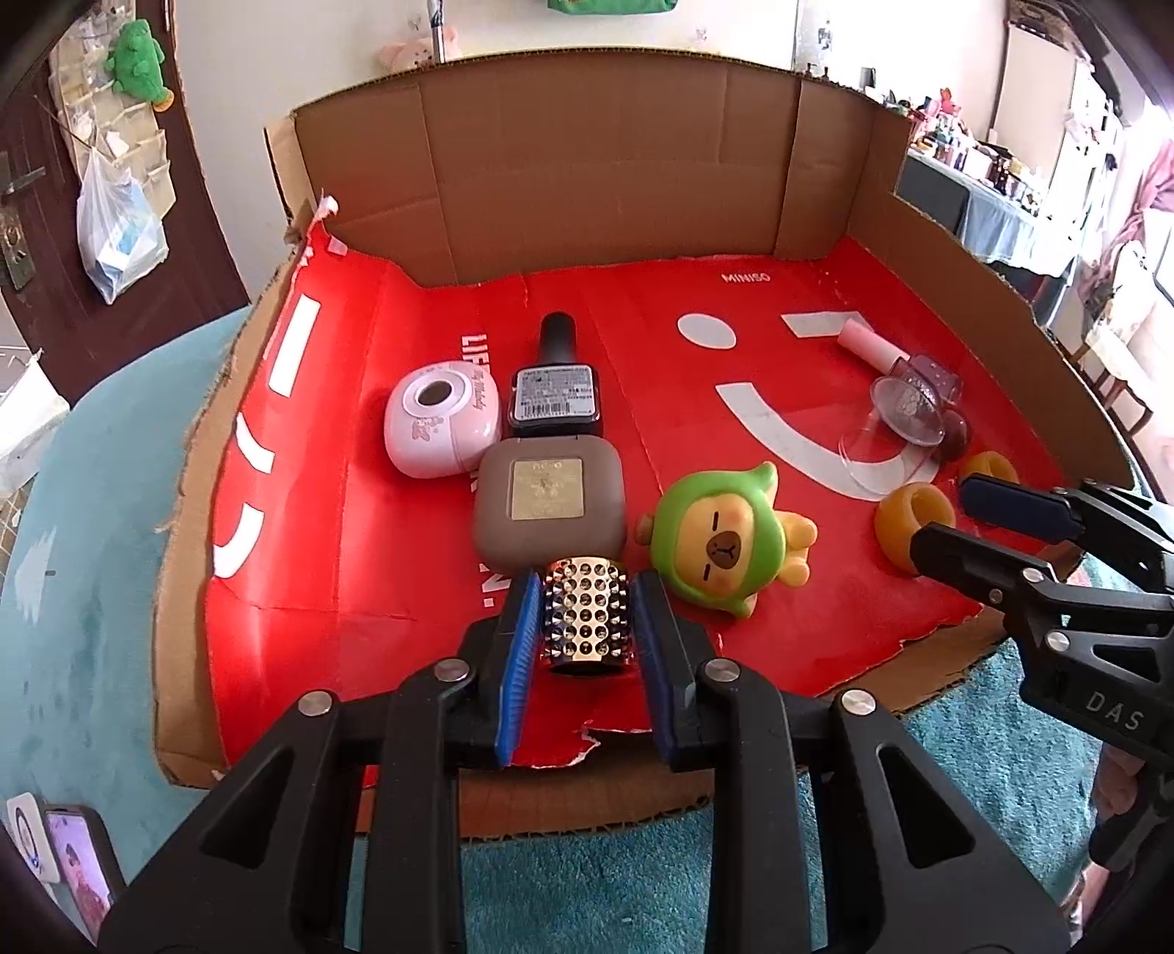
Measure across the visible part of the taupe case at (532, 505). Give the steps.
True span: about 4.8 cm
Opposite edges: (474, 508), (625, 501)
Span in pixels = sqrt((625 - 474)^2 + (508 - 501)^2) = 151 px
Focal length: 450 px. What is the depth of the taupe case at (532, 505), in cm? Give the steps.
Distance from the camera = focal length * true span / span in pixels = 450 * 4.8 / 151 = 14.3 cm
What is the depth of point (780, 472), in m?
0.169
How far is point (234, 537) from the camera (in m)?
0.109
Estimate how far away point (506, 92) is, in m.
0.167
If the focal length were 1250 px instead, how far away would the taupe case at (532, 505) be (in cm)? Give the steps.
Distance from the camera = focal length * true span / span in pixels = 1250 * 4.8 / 151 = 39.7 cm
